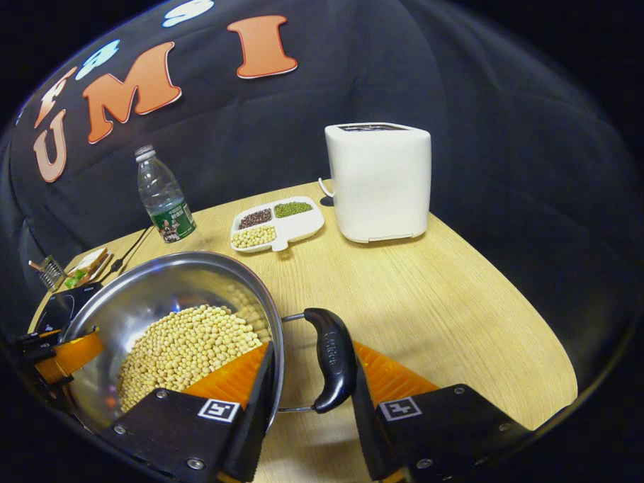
**Question:** Which is nearer to us in this shot, the surface at (442,207) or the surface at (348,93)?
**Answer:** The surface at (348,93)

**Question:** How far away does the surface at (426,167) sit from the point where this was shot?
**Answer:** 9.6 inches

**Question:** Which object has the greater depth, the surface at (280,242) or the surface at (472,324)?
**Answer:** The surface at (280,242)

**Question:** How much is the distance from the surface at (348,93) to the surface at (280,242)?
**Answer:** 22.2 inches

